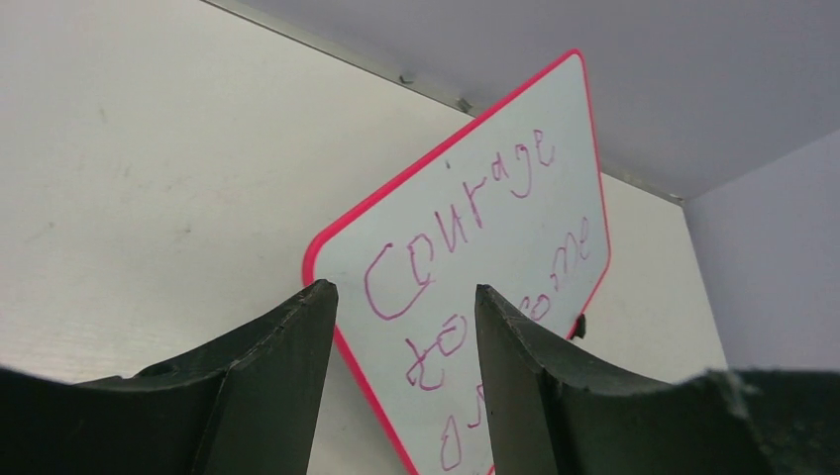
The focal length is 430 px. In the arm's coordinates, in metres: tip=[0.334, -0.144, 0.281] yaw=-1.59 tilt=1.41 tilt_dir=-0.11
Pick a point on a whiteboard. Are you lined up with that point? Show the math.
Whiteboard: at (488, 217)
Where the gripper would land if lowered straight down: (255, 396)
Gap right in the picture ≈ 0.137 m
Gap up in the picture ≈ 0.137 m
Picture right, in the arm's axes = (cos(yaw), sin(yaw)) = (cos(-1.59), sin(-1.59)) = (-0.019, -1.000)
Picture up, in the arm's axes = (-sin(yaw), cos(yaw)) = (1.000, -0.019)
Move = gap right × picture right + gap up × picture up = 0.137 × (-0.019, -1.000) + 0.137 × (1.000, -0.019) = (0.134, -0.140) m
New position = tip + move = (0.334, -0.144) + (0.134, -0.140) = (0.468, -0.284) m
Length of the move = √(0.134² + (-0.140)²) = 0.194 m
Lined up (within 0.02 m)? 0.194 ≥ 0.02, so no
